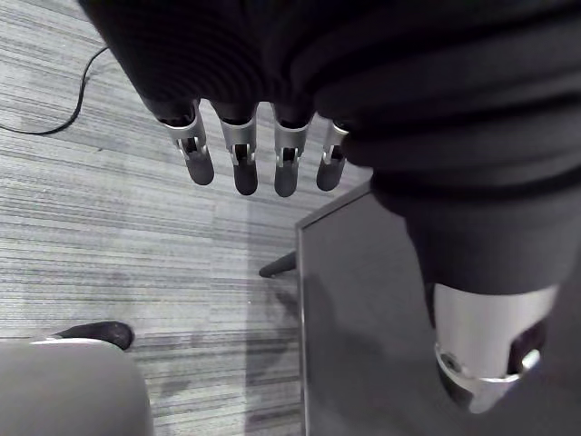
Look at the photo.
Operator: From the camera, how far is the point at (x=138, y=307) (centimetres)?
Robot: 57.6 centimetres
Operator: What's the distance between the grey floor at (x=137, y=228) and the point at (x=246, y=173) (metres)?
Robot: 0.555 metres
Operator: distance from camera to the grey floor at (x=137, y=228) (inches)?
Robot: 24.1 inches
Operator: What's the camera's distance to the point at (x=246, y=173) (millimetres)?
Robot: 166 millimetres
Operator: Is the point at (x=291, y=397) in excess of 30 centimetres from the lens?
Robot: yes
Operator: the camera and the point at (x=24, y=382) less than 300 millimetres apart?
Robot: yes
